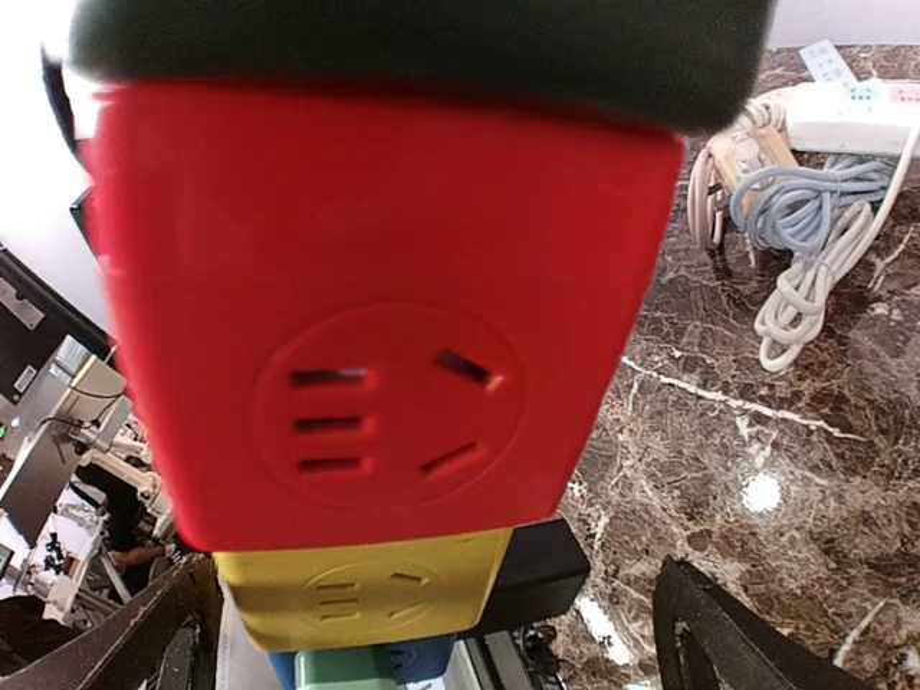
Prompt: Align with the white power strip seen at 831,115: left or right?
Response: From the hand's current position, the white power strip seen at 831,115 is to the right.

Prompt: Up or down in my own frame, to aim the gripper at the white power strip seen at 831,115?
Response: In the gripper's frame, the vertical direction toward the white power strip seen at 831,115 is up.

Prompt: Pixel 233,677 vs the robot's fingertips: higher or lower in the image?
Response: In the image, pixel 233,677 appears lower than the robot's fingertips.

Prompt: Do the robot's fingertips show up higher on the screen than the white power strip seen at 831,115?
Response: No.

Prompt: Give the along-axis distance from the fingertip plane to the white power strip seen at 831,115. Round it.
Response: Measured along the approach axis, the fingertips are short of the white power strip seen at 831,115 by 0.24 metres.

